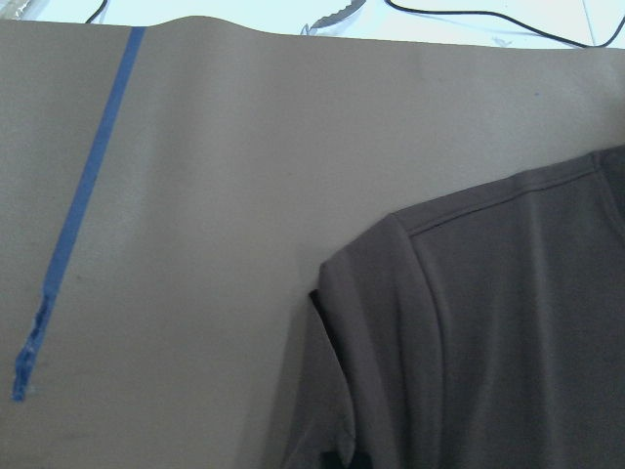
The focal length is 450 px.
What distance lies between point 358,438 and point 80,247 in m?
0.182

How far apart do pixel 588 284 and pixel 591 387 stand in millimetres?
55

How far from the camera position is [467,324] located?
24.0 centimetres

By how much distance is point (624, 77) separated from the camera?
1.017 ft

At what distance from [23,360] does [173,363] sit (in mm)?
77

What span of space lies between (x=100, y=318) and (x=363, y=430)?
0.483ft

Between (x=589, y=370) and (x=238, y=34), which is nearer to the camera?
(x=589, y=370)

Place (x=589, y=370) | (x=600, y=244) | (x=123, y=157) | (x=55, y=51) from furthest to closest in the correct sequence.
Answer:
(x=55, y=51), (x=123, y=157), (x=600, y=244), (x=589, y=370)

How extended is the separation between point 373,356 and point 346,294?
0.035 metres

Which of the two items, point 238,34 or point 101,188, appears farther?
point 238,34

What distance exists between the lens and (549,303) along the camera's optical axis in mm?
244

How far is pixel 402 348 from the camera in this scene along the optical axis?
9.24 inches

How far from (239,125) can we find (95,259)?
0.390 feet

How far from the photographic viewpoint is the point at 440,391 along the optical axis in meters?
0.226

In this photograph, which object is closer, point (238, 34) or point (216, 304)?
point (216, 304)

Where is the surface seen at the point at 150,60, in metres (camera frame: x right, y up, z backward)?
(-0.112, 0.123, -0.315)

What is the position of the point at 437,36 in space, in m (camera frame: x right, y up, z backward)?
(0.131, 0.210, -0.476)

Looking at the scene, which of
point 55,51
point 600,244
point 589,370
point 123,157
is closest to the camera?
point 589,370

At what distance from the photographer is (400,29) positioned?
47.9 centimetres

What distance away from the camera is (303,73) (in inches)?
12.23

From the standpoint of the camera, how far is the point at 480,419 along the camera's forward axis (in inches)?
8.67

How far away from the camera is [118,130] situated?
291 mm

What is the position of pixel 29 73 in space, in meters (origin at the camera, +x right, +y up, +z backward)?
(-0.194, 0.112, -0.310)
